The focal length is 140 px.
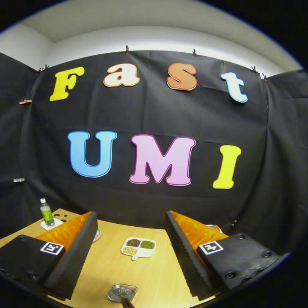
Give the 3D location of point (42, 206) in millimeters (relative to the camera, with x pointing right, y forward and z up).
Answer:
(-620, 555, -338)

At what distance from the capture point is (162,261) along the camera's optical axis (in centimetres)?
44.4

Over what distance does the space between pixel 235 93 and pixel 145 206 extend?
1082 millimetres

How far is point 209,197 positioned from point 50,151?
1.17 metres

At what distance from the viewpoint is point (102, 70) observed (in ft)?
2.62

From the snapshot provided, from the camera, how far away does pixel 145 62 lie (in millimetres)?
800

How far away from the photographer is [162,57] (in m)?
0.79

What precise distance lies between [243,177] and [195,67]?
3.033 feet

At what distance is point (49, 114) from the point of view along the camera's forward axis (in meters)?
0.82

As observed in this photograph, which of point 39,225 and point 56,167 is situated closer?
point 39,225

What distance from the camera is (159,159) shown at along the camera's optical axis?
0.80 m

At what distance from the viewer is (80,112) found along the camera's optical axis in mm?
808

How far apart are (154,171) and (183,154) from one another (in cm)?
20.1

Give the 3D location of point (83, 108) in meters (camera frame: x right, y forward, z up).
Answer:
(-0.460, 0.807, 0.362)

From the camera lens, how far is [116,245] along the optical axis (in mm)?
547

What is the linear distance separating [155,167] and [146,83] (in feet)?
2.01

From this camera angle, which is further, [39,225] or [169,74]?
[169,74]

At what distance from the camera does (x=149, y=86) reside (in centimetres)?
79.8

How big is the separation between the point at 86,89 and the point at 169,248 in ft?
4.03

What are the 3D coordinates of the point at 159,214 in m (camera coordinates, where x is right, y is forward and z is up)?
(0.045, 0.816, -0.438)

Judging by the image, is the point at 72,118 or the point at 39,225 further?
the point at 72,118
